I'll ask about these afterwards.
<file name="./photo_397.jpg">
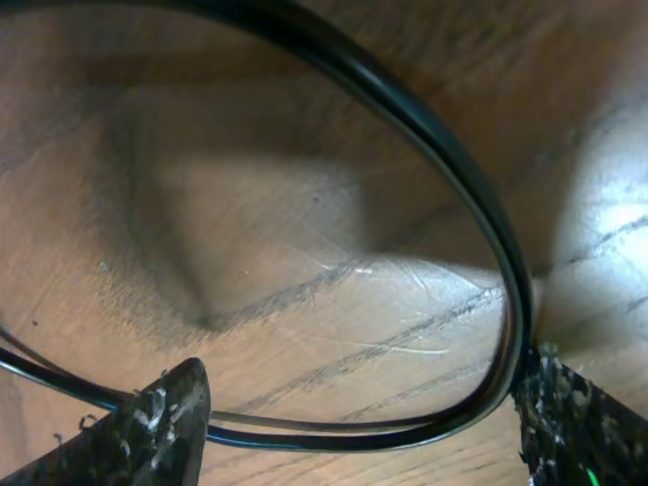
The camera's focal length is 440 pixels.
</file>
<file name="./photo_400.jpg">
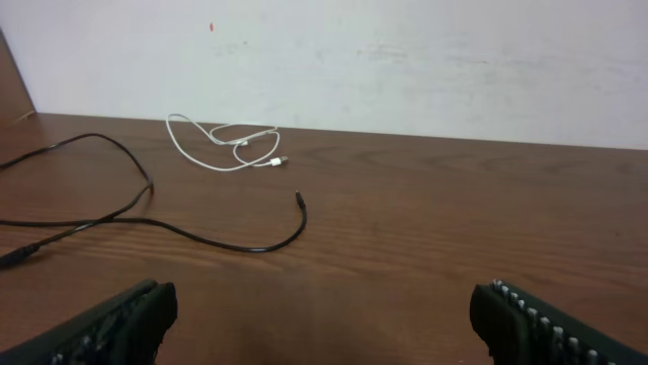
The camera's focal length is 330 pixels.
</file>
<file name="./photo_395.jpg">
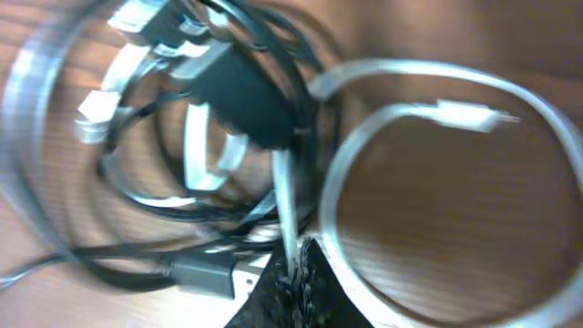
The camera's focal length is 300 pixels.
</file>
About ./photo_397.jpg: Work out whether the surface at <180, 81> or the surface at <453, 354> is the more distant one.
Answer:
surface at <453, 354>
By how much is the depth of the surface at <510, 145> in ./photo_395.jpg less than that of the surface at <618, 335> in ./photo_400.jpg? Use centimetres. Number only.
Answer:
17.0
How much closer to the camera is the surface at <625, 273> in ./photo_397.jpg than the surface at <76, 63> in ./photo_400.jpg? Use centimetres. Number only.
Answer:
49.5
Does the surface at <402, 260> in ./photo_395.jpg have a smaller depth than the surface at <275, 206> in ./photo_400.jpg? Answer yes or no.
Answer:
Yes
